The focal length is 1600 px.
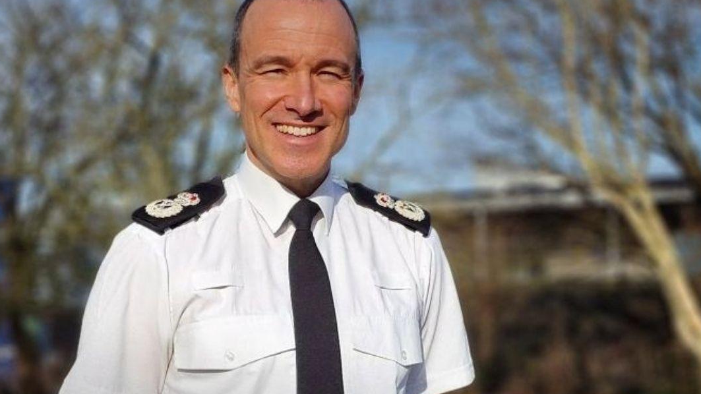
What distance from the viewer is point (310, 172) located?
2831mm

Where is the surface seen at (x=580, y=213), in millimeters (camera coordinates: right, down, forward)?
(3955, 291, 27595)

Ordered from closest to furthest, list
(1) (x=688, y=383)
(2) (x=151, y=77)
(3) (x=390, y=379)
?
(3) (x=390, y=379) → (2) (x=151, y=77) → (1) (x=688, y=383)

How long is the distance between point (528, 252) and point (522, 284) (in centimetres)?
79

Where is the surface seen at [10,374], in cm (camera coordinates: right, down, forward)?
(-742, 387, 3458)

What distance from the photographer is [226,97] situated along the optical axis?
3.12m

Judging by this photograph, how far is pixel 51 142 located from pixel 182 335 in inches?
714

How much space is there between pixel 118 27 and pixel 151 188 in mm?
2366

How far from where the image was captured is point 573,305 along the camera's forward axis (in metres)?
27.7

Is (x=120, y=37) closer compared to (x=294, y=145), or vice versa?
(x=294, y=145)

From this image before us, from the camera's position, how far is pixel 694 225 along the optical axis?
24351 mm

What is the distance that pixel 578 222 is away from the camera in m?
27.7

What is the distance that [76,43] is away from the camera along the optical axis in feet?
63.1

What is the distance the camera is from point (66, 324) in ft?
96.7

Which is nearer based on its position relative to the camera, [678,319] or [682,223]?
[678,319]

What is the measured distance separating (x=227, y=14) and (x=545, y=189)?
6.86m

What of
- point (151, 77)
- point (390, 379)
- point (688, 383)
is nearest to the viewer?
point (390, 379)

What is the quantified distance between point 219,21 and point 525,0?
3614 mm

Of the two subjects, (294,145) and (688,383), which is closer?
(294,145)

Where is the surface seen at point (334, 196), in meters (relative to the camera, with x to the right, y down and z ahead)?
(-0.03, 0.00, 2.97)

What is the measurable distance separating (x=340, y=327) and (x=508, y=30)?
1644cm

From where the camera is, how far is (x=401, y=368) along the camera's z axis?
2.80 m

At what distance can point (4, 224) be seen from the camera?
24.2m
